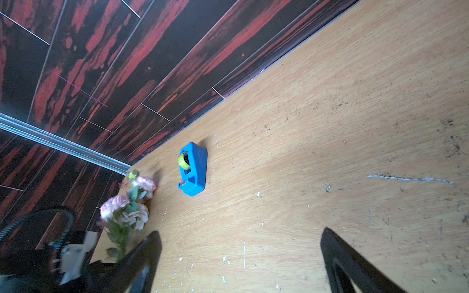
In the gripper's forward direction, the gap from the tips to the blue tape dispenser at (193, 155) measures twenty-eight centimetres.
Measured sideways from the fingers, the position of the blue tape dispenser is eleven centimetres to the left.
